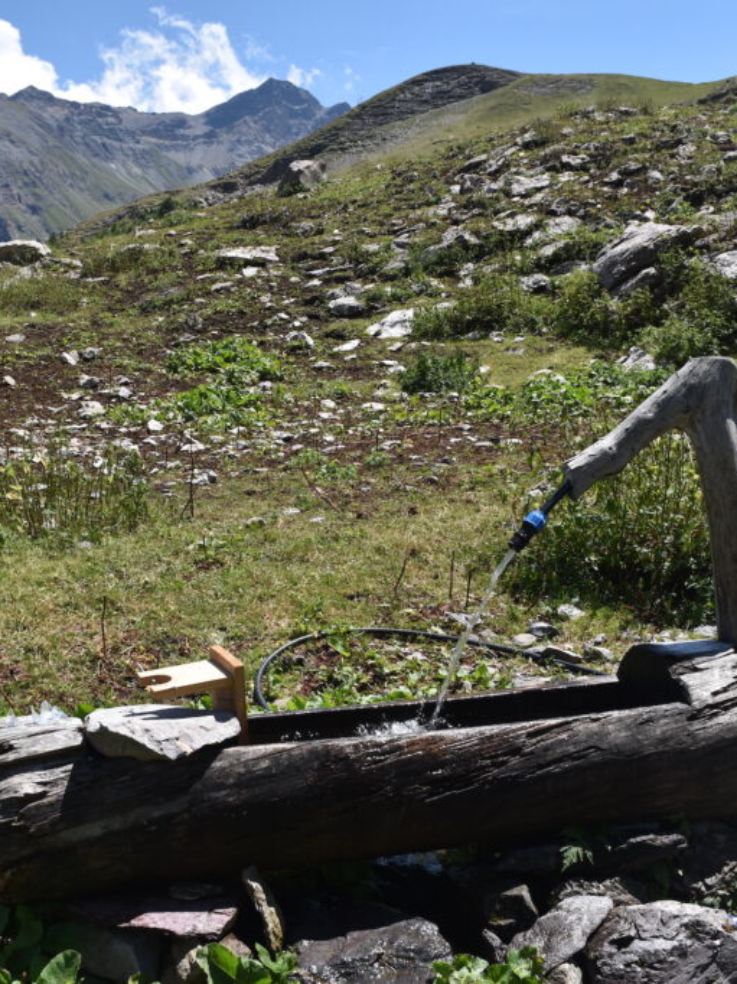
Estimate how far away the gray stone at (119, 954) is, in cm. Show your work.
Opposite edges: (64, 936), (162, 952)
Physical span ≈ 34.8 cm
Span in pixels = √((162 − 64)² + (952 − 936)²) = 99 px
Focal length ≈ 810 px
Depth = focal length × physical span / span in pixels = 810 × 34.8 / 99 = 284.7 cm
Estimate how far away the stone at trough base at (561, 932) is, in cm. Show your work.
Opposite edges: (510, 949), (614, 902)
Physical span ≈ 41.2 cm
Span in pixels = √((614 − 510)² + (949 − 902)²) = 114 px
Depth = focal length × physical span / span in pixels = 810 × 41.2 / 114 = 292.7 cm
